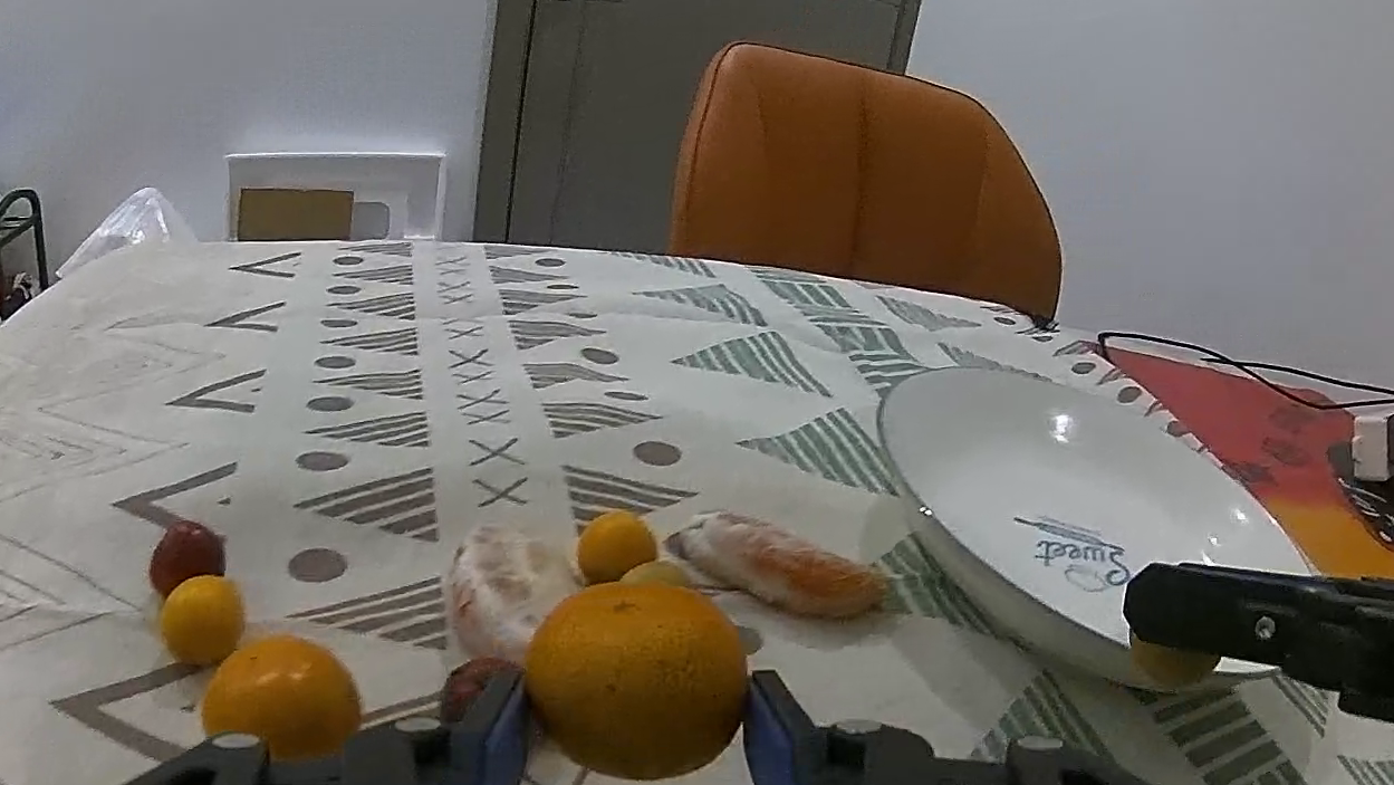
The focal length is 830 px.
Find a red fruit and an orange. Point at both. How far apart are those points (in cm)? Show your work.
Red fruit: at (193, 549), depth ~ 21.4 cm
Orange: at (634, 671), depth ~ 13.4 cm
Offset in the image plane ~ 12.8 cm
Depth offset = 21.4 - 13.4 = 8.0 cm
Distance = sqrt(offset in the image plane**2 + depth offset**2) = sqrt(12.8**2 + 8.0**2) = 15.1 cm
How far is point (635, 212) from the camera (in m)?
1.70
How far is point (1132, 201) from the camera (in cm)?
103.3
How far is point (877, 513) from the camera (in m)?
0.31
